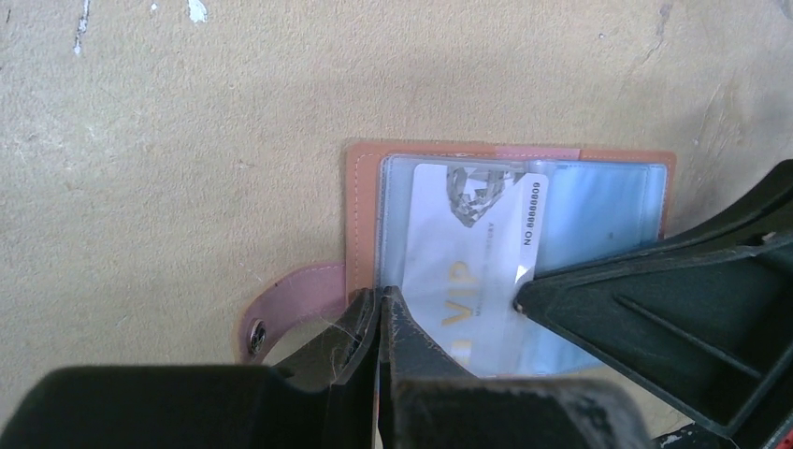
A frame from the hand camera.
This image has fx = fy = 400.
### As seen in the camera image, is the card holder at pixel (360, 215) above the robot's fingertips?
Yes.

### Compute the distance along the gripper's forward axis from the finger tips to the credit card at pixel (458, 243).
0.7 inches.

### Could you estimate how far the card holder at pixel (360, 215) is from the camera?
5.7 inches.

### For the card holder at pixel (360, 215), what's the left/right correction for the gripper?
Left by 0.3 inches.

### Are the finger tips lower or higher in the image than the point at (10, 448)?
Higher.

